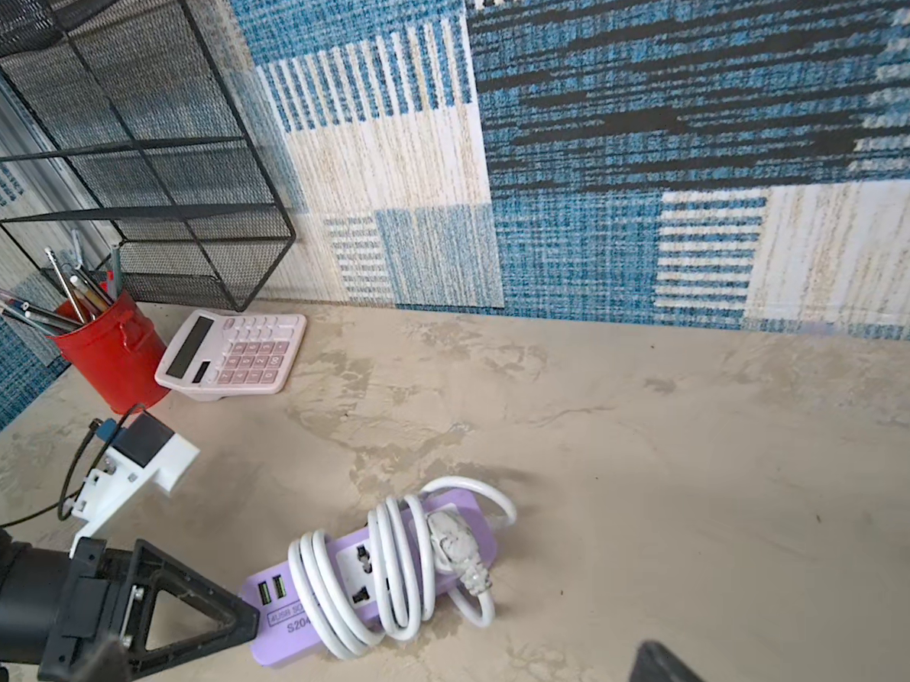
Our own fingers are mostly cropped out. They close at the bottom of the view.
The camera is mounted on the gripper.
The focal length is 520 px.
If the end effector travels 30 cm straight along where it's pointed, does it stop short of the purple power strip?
No
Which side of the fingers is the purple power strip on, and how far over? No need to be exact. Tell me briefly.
6 cm left, more or less.
